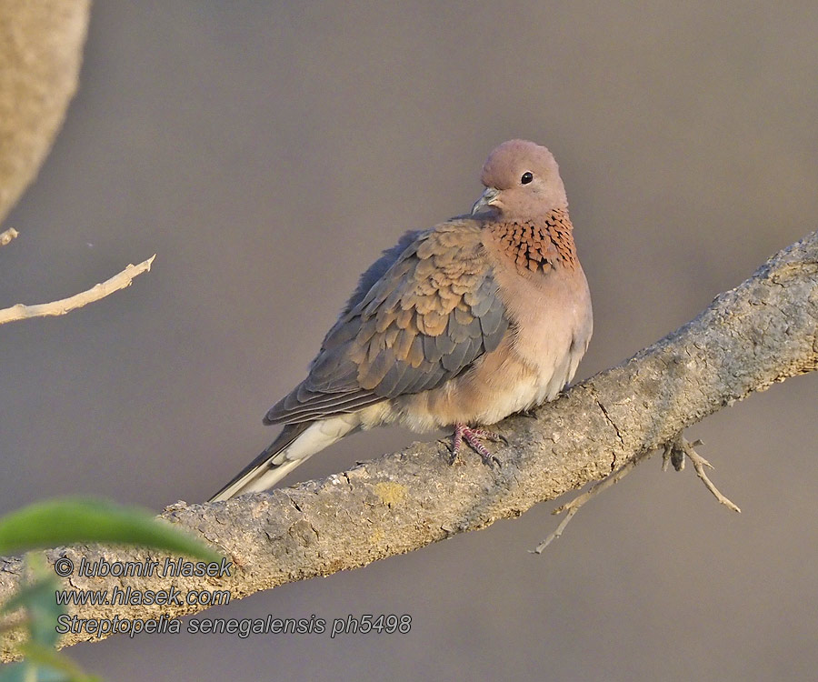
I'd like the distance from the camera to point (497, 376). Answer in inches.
24.7 in
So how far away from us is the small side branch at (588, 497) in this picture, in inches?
23.2 in
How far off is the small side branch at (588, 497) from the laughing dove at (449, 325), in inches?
4.3 in
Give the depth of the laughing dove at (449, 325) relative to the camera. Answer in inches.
25.2 in
